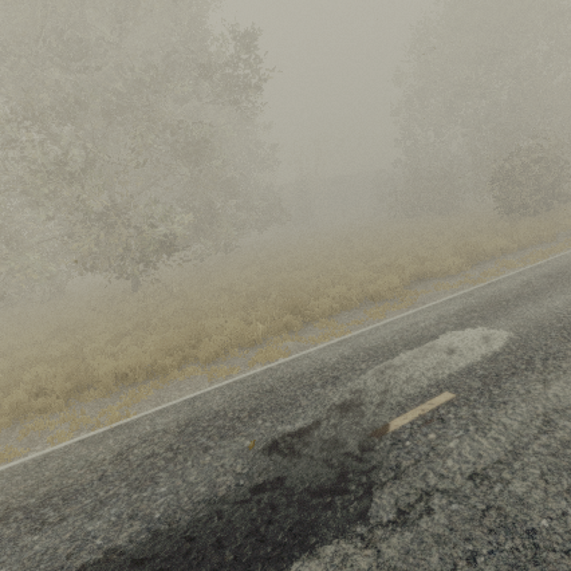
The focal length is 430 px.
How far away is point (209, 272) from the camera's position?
2292 centimetres

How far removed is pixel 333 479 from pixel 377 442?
0.81 m

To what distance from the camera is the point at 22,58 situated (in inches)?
579

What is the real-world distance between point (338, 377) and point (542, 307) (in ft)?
16.0

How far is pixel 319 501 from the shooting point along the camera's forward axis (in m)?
4.75

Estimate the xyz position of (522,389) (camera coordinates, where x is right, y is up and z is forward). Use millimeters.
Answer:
(3283, -1400, 6176)

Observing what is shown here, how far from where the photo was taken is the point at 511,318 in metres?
8.90

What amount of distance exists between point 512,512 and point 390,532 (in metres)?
1.13

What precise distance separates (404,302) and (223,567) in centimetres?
924

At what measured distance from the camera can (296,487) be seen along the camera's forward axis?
5.03 metres

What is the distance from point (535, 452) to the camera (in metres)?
4.91

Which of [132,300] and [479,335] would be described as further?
[132,300]

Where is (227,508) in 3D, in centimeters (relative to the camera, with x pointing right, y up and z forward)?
(-62, -234, 490)

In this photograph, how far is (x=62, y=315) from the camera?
18464 mm

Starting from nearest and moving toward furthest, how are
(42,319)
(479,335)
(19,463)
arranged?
(19,463) → (479,335) → (42,319)

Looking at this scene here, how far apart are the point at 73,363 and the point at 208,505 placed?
640 cm

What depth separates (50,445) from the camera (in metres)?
7.64

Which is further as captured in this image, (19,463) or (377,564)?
(19,463)

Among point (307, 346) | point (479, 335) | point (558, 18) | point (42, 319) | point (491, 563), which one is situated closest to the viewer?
point (491, 563)

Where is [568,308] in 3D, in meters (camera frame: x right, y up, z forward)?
(5.74, -0.43, 8.82)

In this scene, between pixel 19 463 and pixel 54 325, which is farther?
pixel 54 325

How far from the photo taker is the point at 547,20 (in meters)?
26.6

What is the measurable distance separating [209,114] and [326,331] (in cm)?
2354
